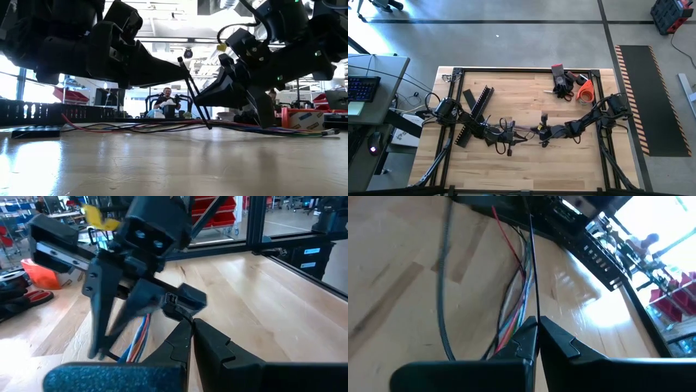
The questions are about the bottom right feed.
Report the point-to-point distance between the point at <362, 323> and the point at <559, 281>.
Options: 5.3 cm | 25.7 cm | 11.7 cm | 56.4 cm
25.7 cm
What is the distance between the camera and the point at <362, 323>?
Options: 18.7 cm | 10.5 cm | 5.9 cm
10.5 cm
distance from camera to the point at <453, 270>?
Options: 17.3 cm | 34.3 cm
17.3 cm
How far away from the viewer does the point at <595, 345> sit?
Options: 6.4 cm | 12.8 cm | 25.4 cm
25.4 cm
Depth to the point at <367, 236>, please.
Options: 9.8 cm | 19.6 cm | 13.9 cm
13.9 cm
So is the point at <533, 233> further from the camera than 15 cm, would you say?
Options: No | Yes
Yes
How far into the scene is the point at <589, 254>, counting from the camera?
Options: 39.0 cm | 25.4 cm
39.0 cm
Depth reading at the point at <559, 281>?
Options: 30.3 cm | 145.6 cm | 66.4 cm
30.3 cm
